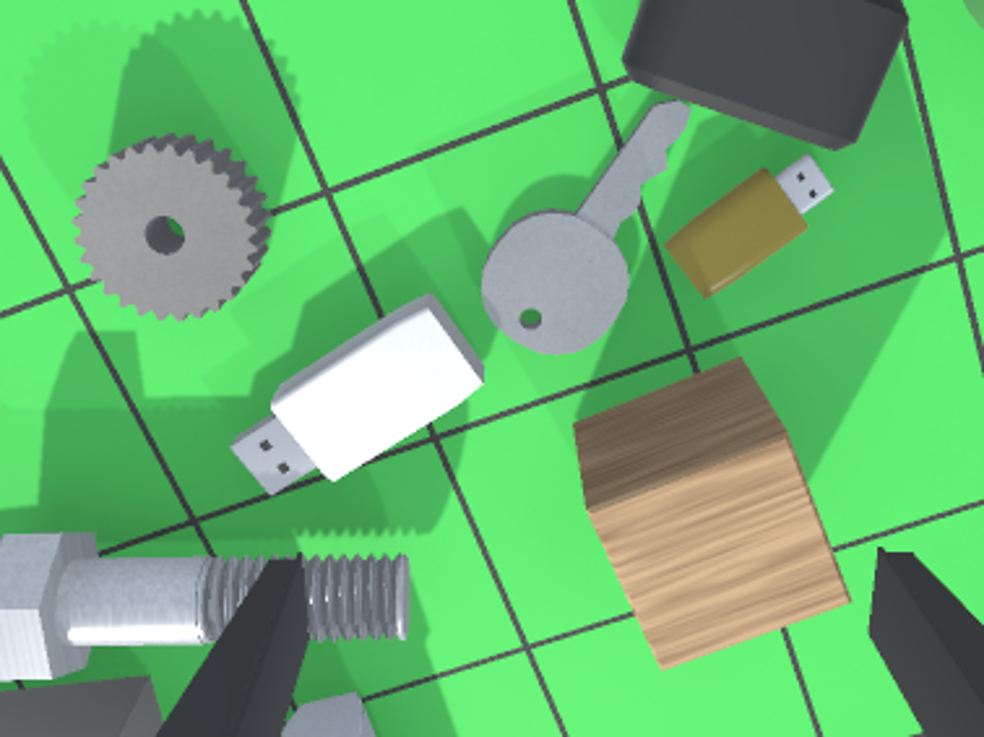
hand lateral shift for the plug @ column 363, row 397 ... 4 centimetres to the left.
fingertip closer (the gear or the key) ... The key.
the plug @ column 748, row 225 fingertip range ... 7 centimetres.
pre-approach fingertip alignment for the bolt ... 7 centimetres to the left, 3 centimetres down.
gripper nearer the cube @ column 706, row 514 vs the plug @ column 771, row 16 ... The cube.
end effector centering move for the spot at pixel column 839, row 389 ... 5 centimetres to the right, 0 centimetres up.
